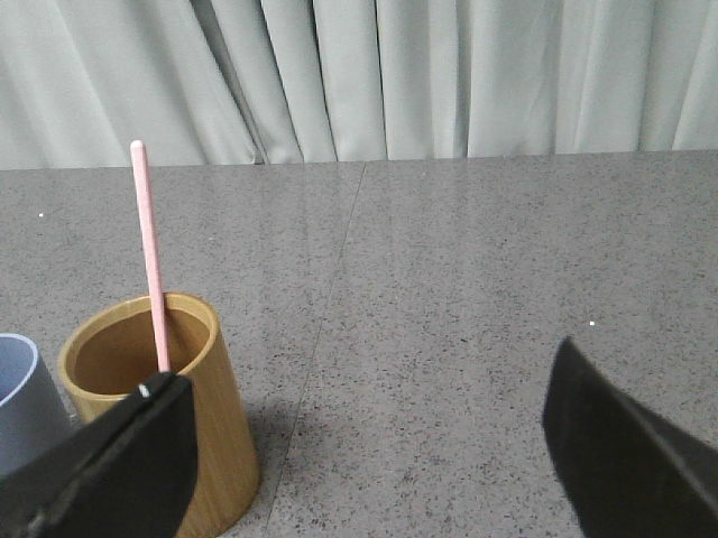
1. What's the z-distance of the blue cup from the camera? (Unit: millimeters) A rough figure will do. Write numbers in words.
Three hundred twenty millimetres
2. State whether the blue cup appears left or right of the gripper.
Left
